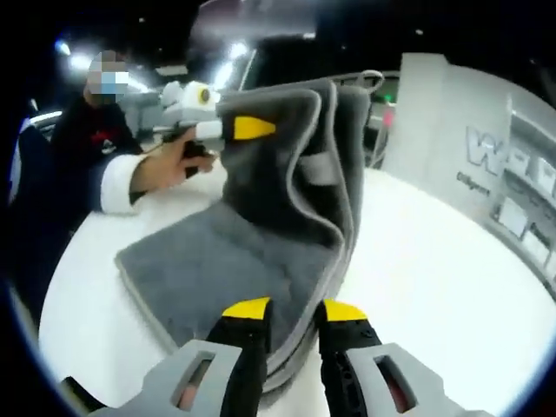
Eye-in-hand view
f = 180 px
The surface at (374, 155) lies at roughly 93.1 inches from the camera.
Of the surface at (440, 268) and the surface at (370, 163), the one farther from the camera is the surface at (370, 163).
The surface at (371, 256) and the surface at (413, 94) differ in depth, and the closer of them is the surface at (371, 256).
